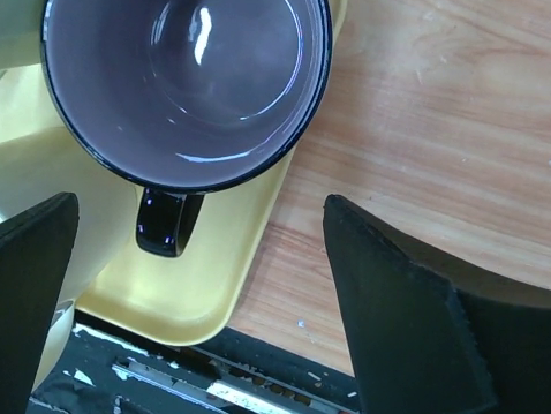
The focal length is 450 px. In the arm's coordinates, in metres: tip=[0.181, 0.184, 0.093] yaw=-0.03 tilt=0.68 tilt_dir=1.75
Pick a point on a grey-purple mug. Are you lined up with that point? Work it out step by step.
Grey-purple mug: at (187, 27)
Spot straight below the gripper: (232, 155)
Error right in the picture ≈ -0.021 m
Error up in the picture ≈ 0.062 m
Picture right, in the arm's axes = (cos(yaw), sin(yaw)) = (cos(-0.03), sin(-0.03)) = (1.000, -0.030)
Picture up, in the arm's axes = (-sin(yaw), cos(yaw)) = (0.030, 1.000)
Move = error right * picture right + error up * picture up = -0.021 * (1.000, -0.030) + 0.062 * (0.030, 1.000) = (-0.019, 0.063) m
New position = tip + move = (0.181, 0.184) + (-0.019, 0.063) = (0.162, 0.247) m
Distance to move = sqrt((-0.019)^2 + 0.063^2) = 0.066 m
Lined up (within 0.02 m)? 0.066 >= 0.02, so no
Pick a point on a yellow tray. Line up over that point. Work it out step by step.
Yellow tray: at (176, 301)
Spot straight below the gripper: (232, 155)
Error right in the picture ≈ -0.031 m
Error up in the picture ≈ -0.085 m
Picture right, in the arm's axes = (cos(yaw), sin(yaw)) = (cos(-0.03), sin(-0.03)) = (1.000, -0.030)
Picture up, in the arm's axes = (-sin(yaw), cos(yaw)) = (0.030, 1.000)
Move = error right * picture right + error up * picture up = -0.031 * (1.000, -0.030) + (-0.085) * (0.030, 1.000) = (-0.034, -0.084) m
New position = tip + move = (0.181, 0.184) + (-0.034, -0.084) = (0.147, 0.100) m
Distance to move = sqrt((-0.034)^2 + (-0.084)^2) = 0.091 m
Lined up before the move (within 0.02 m)? 0.091 >= 0.02, so no
